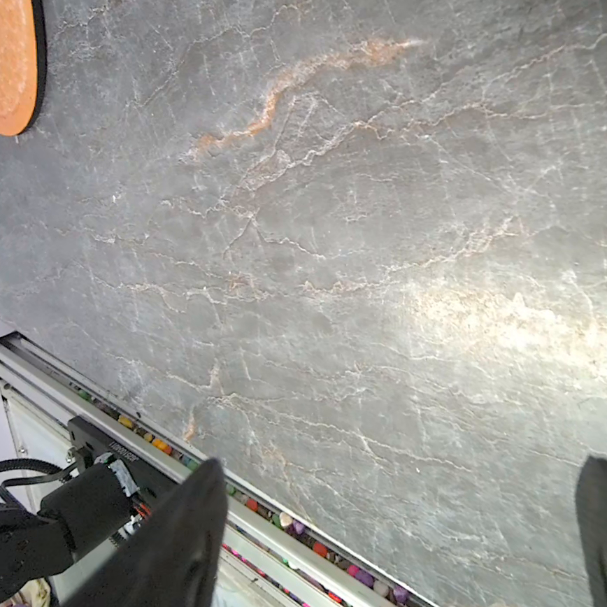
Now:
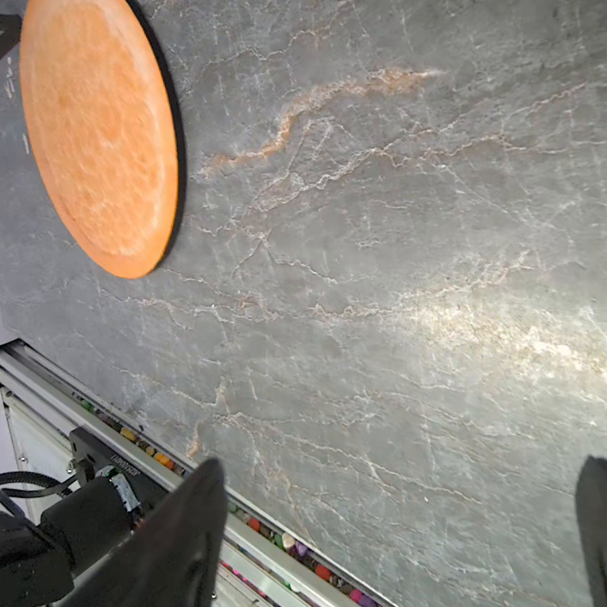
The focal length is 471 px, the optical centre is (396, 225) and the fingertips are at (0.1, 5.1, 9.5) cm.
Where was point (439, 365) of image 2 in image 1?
[427, 336]
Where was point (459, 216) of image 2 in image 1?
[443, 186]
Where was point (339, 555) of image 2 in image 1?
[335, 530]
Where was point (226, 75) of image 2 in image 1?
[210, 54]
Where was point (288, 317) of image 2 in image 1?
[279, 295]
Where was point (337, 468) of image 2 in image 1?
[330, 443]
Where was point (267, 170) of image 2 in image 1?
[254, 149]
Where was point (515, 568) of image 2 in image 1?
[505, 533]
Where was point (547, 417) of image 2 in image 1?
[533, 383]
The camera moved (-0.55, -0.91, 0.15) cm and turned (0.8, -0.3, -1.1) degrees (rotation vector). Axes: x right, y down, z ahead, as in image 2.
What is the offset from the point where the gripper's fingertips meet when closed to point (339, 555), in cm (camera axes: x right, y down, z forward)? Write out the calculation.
Match in image 1: (335, 530)
Lens distortion: small, but non-square pixels can throw off triangulation
Estimated depth ≈ 30.9 cm
Right of the camera ≈ -3.8 cm
Down from the camera ≈ 20.2 cm
From the fingertips = (right, down, depth) - fingertips = (-3.8, 20.2, 30.9) - (0.1, 5.1, 9.5) = (-3.9, 15.1, 21.4) cm
Between the fingers? no
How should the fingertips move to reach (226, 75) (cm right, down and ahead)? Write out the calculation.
Match in image 1: (210, 54)
Lens distortion: small, but non-square pixels can throw off triangulation
Estimated depth ≈ 26.8 cm
Right of the camera ≈ -9.7 cm
Down from the camera ≈ -8.0 cm
From the fingertips = (right, down, depth) - fingertips = (-9.7, -8.0, 26.8) - (0.1, 5.1, 9.5) = (-9.8, -13.1, 17.3) cm
Between the fingers? no
